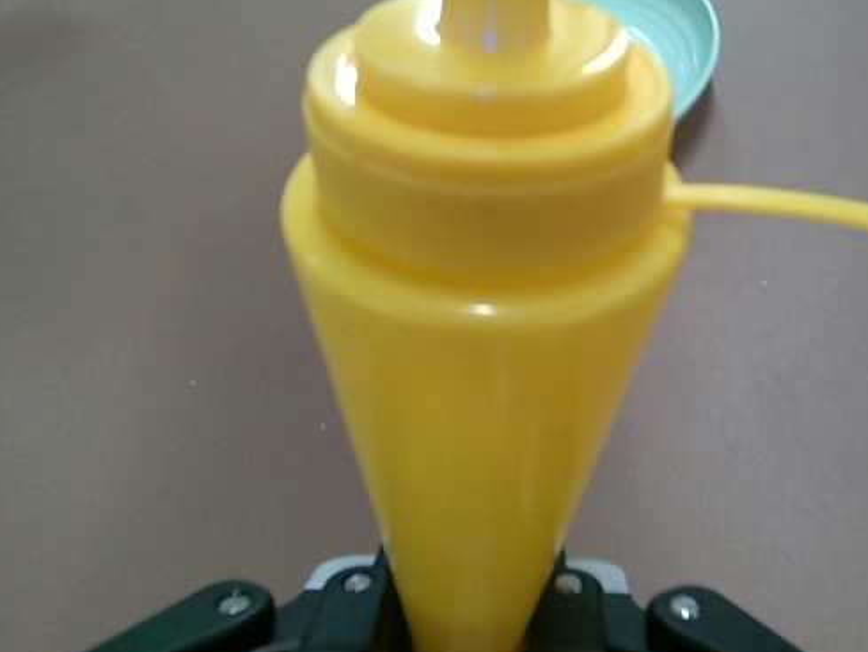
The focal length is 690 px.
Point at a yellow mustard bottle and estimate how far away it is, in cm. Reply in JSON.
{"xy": [487, 244], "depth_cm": 6.9}
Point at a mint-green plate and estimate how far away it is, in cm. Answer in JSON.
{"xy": [657, 4], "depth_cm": 41.5}
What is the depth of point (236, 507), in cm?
29.3
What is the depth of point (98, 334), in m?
0.36
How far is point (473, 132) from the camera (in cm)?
6.6
